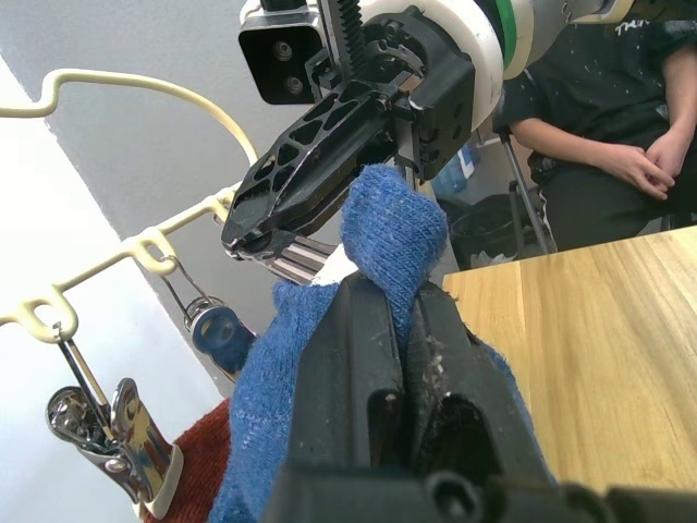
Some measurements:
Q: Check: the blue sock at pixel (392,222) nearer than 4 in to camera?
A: yes
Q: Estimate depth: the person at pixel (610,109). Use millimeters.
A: Depth: 936 mm.
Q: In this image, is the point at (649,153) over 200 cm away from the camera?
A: no
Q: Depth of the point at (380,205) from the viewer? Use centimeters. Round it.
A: Close to 8 cm.
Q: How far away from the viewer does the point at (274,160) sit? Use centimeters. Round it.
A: About 14 cm.
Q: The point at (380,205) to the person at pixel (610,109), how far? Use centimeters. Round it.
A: Approximately 108 cm.
